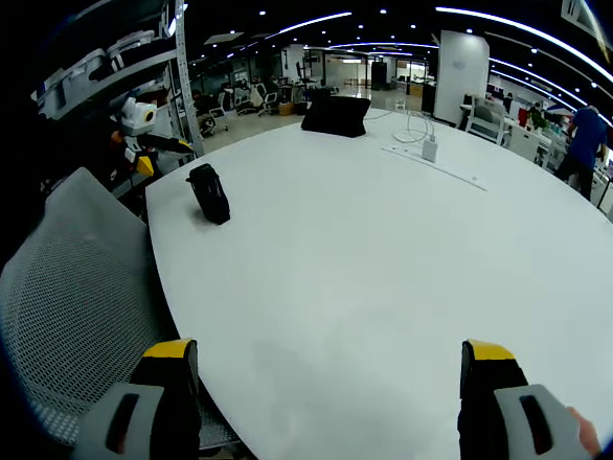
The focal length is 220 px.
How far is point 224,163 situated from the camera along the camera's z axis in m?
0.57

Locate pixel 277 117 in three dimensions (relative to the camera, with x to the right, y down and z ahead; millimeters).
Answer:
(-602, -2246, 4016)

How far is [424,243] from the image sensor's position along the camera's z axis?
280mm

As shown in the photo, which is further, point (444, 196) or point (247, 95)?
point (247, 95)

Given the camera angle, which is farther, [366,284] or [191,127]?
[191,127]

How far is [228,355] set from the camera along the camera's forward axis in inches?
7.36

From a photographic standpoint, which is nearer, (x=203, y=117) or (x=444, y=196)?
(x=444, y=196)

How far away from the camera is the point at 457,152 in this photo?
0.56 meters

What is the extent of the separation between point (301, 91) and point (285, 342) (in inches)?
207.95

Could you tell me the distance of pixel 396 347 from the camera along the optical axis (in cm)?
17.9

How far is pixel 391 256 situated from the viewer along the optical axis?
0.27 metres

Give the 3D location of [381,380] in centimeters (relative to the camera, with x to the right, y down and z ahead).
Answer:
(6.5, 13.4, 15.7)

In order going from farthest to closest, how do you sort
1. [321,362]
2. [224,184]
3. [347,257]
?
[224,184]
[347,257]
[321,362]

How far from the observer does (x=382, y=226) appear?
0.31 m

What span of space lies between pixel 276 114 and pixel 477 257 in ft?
15.87

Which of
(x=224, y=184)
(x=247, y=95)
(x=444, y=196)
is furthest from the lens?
(x=247, y=95)

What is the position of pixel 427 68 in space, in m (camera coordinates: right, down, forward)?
(2.908, -4.138, 3.848)

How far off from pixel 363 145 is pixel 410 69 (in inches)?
235.78

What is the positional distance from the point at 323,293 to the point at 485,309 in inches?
7.87

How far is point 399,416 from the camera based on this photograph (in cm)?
12.6

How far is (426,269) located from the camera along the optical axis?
9.68 inches

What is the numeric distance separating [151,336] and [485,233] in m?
0.51

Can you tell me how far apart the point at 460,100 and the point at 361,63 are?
2817mm
